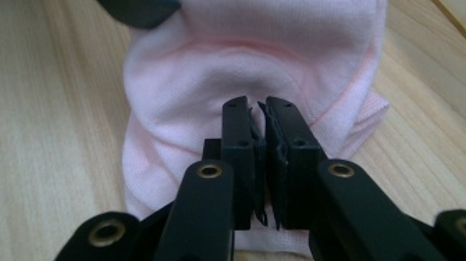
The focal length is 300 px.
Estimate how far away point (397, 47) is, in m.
0.149
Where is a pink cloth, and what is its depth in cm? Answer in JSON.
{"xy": [273, 34], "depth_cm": 7.8}
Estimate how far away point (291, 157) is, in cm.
6.7
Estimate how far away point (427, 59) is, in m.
0.147
